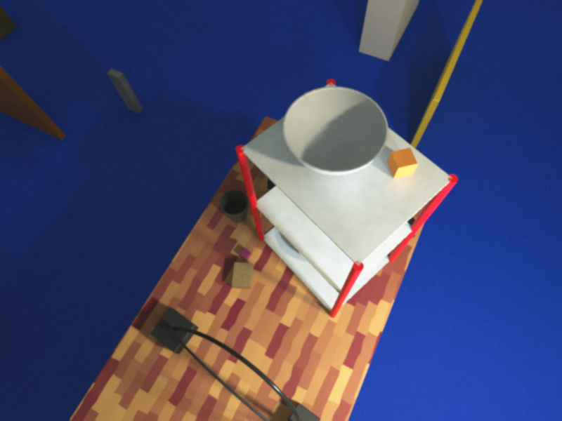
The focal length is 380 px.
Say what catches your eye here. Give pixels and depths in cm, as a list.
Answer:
- bowl [335,130]: 74.0 cm
- block [402,163]: 66.6 cm
- cup [234,205]: 122.9 cm
- box [242,275]: 111.1 cm

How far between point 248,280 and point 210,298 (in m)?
0.128

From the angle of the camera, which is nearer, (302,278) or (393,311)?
(302,278)

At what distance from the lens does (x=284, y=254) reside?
1.161 metres

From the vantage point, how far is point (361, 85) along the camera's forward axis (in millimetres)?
2332

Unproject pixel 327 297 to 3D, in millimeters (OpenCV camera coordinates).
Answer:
(137, 254, 1101)

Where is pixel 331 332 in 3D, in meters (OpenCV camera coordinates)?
(0.142, 0.345, 1.065)

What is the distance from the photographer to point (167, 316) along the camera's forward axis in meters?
1.048

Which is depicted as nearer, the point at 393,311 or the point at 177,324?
the point at 177,324

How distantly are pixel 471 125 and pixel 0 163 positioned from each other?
2.748 meters

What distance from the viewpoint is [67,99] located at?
2.376 metres

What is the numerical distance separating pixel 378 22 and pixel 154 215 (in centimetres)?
169.4

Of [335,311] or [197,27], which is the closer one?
[335,311]

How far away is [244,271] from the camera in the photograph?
1116mm

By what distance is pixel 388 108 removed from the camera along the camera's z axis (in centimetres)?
225.2

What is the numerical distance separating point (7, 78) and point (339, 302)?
1.926 metres

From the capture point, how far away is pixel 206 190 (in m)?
2.067

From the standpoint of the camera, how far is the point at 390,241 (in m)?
0.904
